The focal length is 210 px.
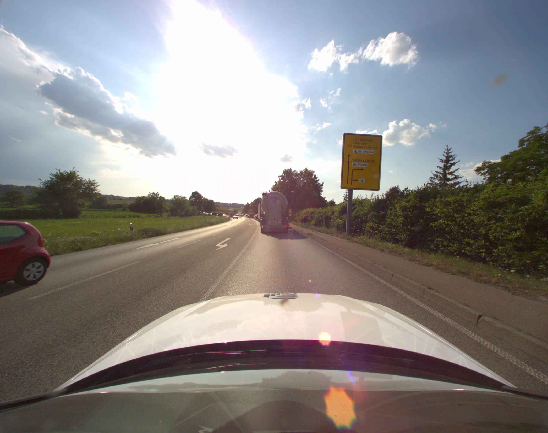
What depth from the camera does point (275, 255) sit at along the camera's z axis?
7793mm

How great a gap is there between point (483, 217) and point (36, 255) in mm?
10934

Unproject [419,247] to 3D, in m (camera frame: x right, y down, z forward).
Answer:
(5.35, 1.20, 7.75)

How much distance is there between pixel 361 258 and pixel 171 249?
26.8ft

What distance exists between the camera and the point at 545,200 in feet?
13.9

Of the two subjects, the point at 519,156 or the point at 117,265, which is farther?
the point at 519,156

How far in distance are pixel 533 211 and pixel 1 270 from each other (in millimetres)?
11094

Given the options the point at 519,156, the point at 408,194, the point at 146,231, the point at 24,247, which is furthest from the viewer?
the point at 519,156

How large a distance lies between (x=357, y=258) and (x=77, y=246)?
8363 millimetres

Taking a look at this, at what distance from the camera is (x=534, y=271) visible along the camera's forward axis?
171 inches

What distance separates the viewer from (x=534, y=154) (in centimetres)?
2413

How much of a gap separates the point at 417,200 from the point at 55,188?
2037 inches

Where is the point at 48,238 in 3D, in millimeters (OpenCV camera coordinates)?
(-5532, 560, 4938)

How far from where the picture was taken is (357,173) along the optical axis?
13012mm

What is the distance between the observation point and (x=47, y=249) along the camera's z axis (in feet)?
16.1

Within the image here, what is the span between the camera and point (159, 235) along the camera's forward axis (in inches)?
620

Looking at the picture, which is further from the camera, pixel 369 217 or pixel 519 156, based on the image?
pixel 519 156

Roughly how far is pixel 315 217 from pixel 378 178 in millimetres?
11284

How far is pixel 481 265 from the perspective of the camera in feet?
15.6

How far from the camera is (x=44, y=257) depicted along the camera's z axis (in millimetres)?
4854

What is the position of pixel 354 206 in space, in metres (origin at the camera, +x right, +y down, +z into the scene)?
(5.75, -0.66, 15.37)

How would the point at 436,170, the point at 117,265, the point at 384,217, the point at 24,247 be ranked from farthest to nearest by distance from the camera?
1. the point at 436,170
2. the point at 384,217
3. the point at 117,265
4. the point at 24,247

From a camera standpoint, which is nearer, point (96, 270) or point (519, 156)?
point (96, 270)
